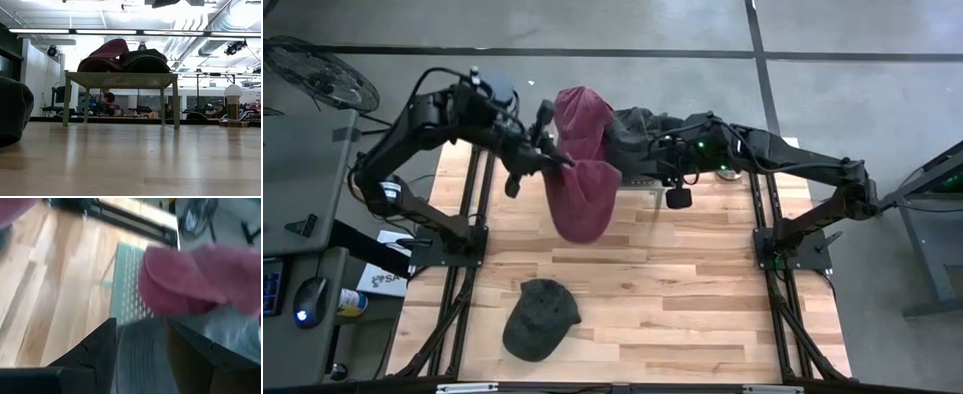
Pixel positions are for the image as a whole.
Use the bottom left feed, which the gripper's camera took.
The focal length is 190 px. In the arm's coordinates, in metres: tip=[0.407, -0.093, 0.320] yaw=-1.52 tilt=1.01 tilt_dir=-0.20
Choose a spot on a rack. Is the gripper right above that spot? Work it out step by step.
Rack: pixel (130, 291)
Where the gripper would land: (66, 393)
Gap right in the picture ≈ 0.064 m
Gap up in the picture ≈ 0.144 m
Picture right, in the arm's axes = (cos(yaw), sin(yaw)) = (cos(-1.52), sin(-1.52)) = (0.051, -0.999)
Picture up, in the arm's axes = (-sin(yaw), cos(yaw)) = (0.999, 0.051)
Move = gap right · picture right + gap up · picture up = 0.064 · (0.051, -0.999) + 0.144 · (0.999, 0.051) = (0.147, -0.057) m
New position = tip + move = (0.407, -0.093) + (0.147, -0.057) = (0.554, -0.150) m
Length of the move = √(0.147² + (-0.057)²) = 0.158 m
Lined up (within 0.02 m)? 0.158 ≥ 0.02, so no
